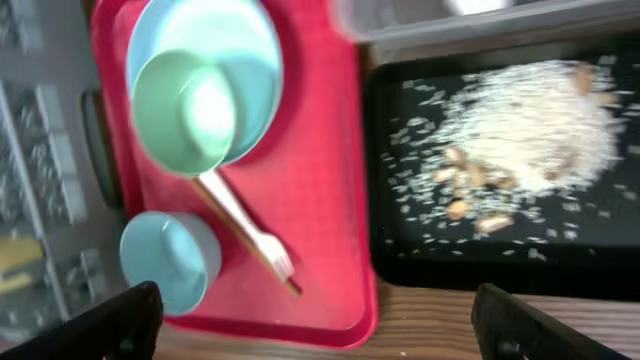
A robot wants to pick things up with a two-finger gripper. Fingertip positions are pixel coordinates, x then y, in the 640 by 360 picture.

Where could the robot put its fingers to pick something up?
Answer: [[153, 200], [168, 227]]

